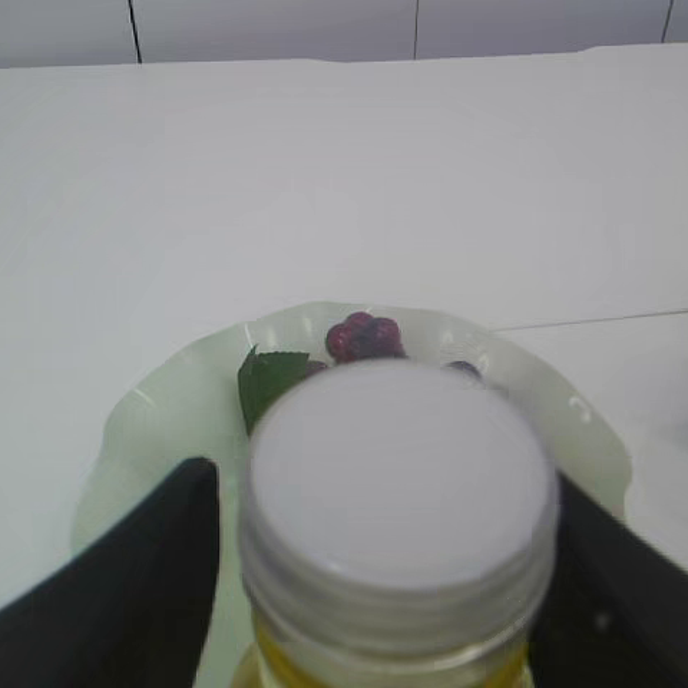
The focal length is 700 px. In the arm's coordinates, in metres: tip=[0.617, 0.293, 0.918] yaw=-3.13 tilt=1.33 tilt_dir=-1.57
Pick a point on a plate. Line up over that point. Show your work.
Plate: at (181, 414)
Going straight down, the gripper lands at: (361, 507)
Gap right in the image ~ -0.075 m
Gap up in the image ~ 0.166 m
Image right, in the arm's axes = (cos(yaw), sin(yaw)) = (cos(-3.13), sin(-3.13)) = (-1.000, -0.012)
Image up, in the arm's axes = (-sin(yaw), cos(yaw)) = (0.012, -1.000)
Move = gap right * image right + gap up * image up = -0.075 * (-1.000, -0.012) + 0.166 * (0.012, -1.000) = (0.077, -0.165) m
Goal = tip + move = (0.617, 0.293) + (0.077, -0.165) = (0.694, 0.128) m
Distance to move = sqrt(0.077**2 + (-0.165)**2) = 0.182 m
Lined up before moving (within 0.02 m)? 0.182 >= 0.02, so no
